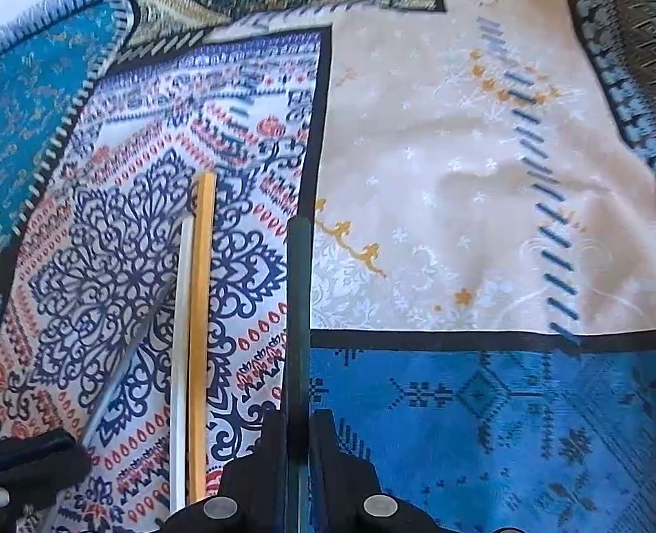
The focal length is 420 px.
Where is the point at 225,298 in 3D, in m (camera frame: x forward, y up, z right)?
(0.163, -0.012, -0.040)

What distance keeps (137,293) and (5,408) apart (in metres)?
0.096

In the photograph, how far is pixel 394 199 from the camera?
172 millimetres

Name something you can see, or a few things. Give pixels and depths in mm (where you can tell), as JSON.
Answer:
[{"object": "orange chopstick", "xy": [203, 346], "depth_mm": 153}, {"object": "dark green chopstick", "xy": [298, 305]}, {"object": "grey chopstick", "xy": [134, 344], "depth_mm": 163}]

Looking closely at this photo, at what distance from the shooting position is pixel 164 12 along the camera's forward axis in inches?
11.22

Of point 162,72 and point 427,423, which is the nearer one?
point 427,423

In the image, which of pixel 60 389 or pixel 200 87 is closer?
pixel 60 389

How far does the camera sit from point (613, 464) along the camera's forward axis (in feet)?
0.381

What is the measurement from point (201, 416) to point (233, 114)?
0.503ft

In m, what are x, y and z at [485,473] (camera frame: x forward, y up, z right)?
(0.124, -0.067, 0.055)

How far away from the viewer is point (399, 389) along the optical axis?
14.1 centimetres

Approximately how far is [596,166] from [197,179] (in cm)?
19.0

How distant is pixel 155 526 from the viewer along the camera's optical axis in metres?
0.128

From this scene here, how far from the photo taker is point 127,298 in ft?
0.568

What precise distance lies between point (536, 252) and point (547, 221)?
16 millimetres

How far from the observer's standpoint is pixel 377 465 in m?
0.131

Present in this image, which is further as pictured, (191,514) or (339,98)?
(339,98)

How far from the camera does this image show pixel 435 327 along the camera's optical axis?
149mm
